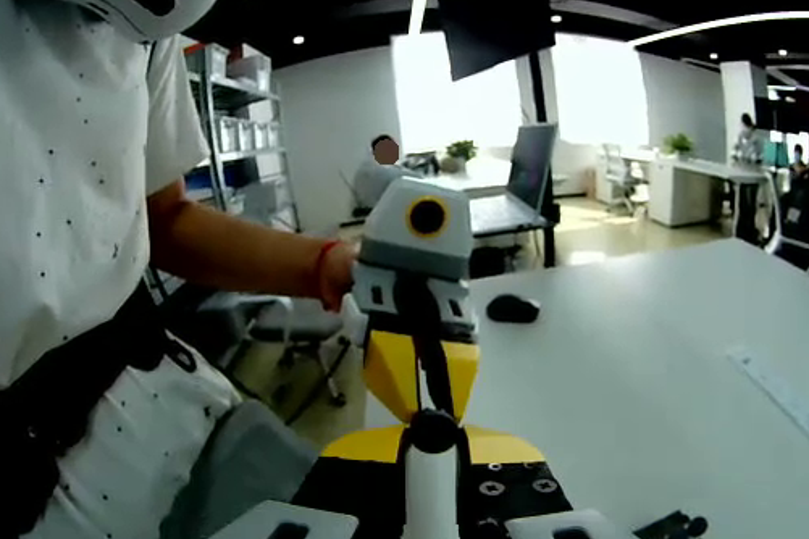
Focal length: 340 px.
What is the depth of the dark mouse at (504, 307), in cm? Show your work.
Real size: about 9.6 cm
Opposite edges: (486, 306), (538, 310)
Size in pixels = sqrt((538 - 486)^2 + (310 - 306)^2) = 52 px
Distance = focal length * real size / size in pixels = 340 * 9.6 / 52 = 62.8 cm
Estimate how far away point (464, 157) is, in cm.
313.3
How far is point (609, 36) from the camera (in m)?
3.73
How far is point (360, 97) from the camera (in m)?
3.85
